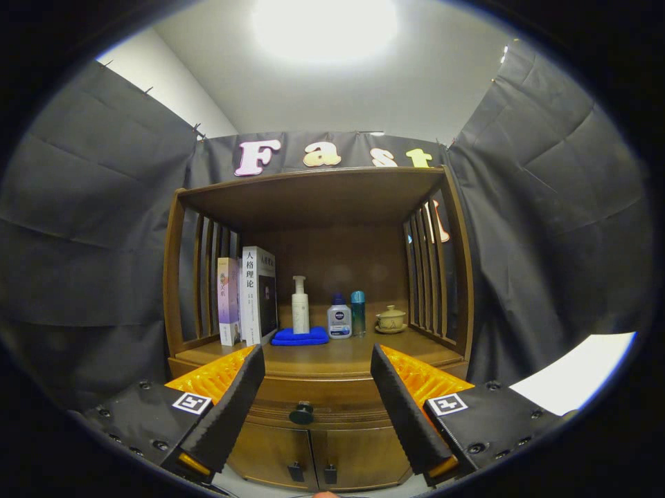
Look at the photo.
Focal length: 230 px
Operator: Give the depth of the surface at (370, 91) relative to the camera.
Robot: The surface at (370, 91) sits about 75.2 in away.
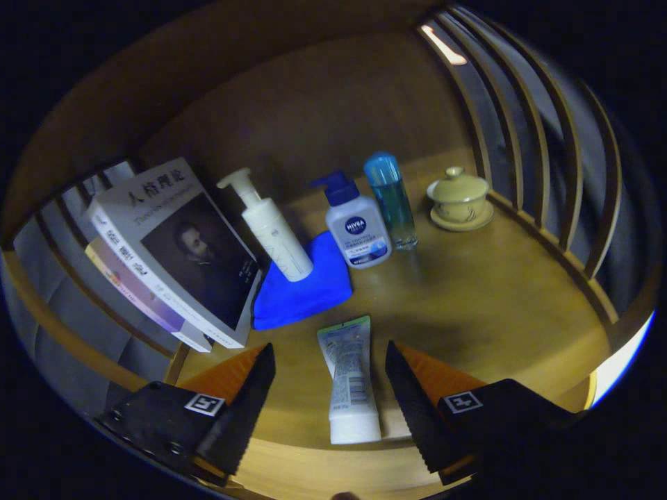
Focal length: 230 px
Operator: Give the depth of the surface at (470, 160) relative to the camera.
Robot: The surface at (470, 160) sits about 11.1 in away.
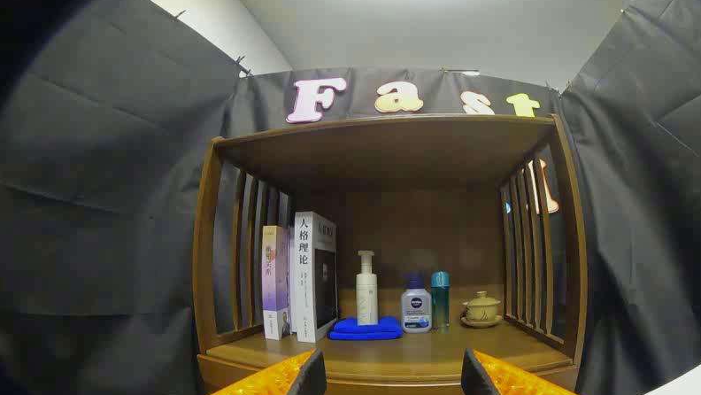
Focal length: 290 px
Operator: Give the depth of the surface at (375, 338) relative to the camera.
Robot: The surface at (375, 338) sits about 18.2 in away.
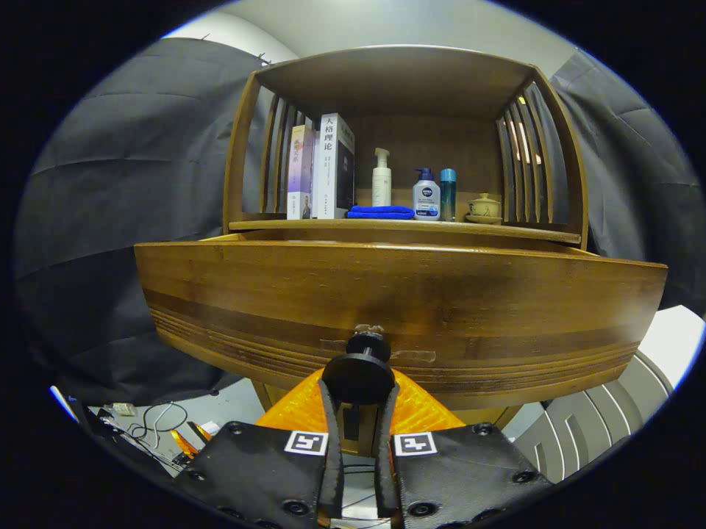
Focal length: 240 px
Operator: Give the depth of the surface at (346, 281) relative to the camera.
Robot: The surface at (346, 281) sits about 6.1 in away.
